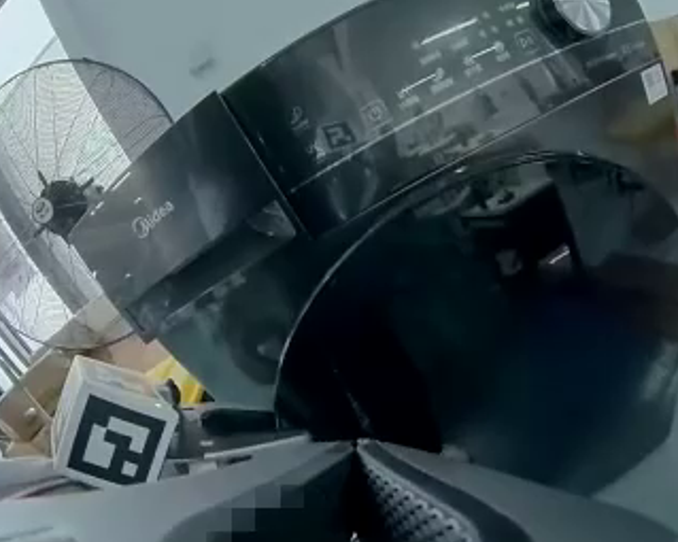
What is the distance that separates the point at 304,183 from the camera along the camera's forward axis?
242 mm

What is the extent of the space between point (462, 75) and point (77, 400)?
0.341 meters

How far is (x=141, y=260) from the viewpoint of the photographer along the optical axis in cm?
26.1

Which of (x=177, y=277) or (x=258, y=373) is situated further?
(x=258, y=373)

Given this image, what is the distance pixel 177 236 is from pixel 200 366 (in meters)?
0.147

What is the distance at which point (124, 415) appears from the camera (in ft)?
0.555

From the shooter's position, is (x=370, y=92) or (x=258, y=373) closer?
(x=370, y=92)

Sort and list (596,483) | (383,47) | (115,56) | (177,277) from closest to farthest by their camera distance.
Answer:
(383,47)
(177,277)
(596,483)
(115,56)

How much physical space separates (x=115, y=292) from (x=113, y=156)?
2.462 feet

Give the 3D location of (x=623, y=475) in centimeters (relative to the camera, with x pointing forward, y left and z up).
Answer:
(44.5, -58.4, -41.7)

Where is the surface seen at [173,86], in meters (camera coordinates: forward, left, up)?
(0.899, 0.531, 0.591)

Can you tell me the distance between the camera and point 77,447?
0.153 metres

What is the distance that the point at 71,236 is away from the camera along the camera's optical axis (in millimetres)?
261

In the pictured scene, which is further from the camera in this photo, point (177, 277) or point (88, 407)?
point (177, 277)

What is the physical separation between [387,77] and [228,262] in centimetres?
19.1

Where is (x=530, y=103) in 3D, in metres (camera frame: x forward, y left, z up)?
(0.217, -0.151, 0.137)

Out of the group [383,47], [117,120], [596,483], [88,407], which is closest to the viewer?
[88,407]

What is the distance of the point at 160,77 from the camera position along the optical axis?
2.909 ft

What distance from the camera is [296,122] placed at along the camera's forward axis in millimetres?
225

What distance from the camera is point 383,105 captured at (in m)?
0.221

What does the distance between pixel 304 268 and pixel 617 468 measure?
69.7 centimetres

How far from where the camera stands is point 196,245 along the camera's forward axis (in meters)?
0.255

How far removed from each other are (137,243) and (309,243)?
0.151 meters
